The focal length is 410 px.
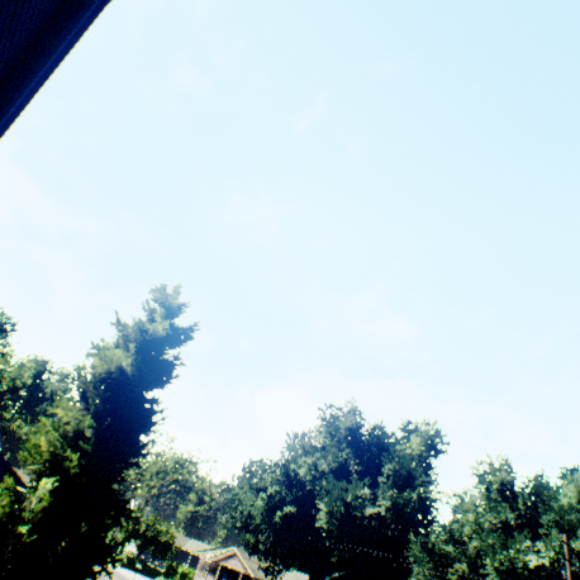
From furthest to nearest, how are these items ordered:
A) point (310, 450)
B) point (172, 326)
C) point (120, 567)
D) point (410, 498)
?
point (120, 567), point (310, 450), point (410, 498), point (172, 326)

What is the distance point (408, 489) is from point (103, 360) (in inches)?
1302

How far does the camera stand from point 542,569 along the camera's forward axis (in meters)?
52.1

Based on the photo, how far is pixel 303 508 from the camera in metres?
43.5

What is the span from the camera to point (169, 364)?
2184 cm

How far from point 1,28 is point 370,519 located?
43.5 metres

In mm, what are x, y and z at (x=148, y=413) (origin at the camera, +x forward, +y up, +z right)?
(20331, -5875, -6875)

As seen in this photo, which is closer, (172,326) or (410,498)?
(172,326)

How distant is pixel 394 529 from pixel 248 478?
62.0ft

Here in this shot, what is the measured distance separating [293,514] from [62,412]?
32523mm

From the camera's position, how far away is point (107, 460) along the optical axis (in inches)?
791

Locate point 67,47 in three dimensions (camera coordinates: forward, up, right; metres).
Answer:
(6.60, 4.20, -3.84)

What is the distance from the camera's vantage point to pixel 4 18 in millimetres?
5196

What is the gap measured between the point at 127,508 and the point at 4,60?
69.1ft

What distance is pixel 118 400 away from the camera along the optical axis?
21.0 metres

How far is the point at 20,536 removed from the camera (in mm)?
16358

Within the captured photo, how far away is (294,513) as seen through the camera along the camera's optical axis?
41584 millimetres

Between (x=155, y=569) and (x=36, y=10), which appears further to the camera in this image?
(x=155, y=569)

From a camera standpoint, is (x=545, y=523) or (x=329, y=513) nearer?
(x=329, y=513)

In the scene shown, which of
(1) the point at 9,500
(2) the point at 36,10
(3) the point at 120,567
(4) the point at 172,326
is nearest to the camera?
(2) the point at 36,10

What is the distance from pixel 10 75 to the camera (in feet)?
21.8

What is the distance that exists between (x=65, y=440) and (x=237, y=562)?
47624 millimetres

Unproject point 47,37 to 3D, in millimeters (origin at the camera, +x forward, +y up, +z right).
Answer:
(6474, 4308, -4119)
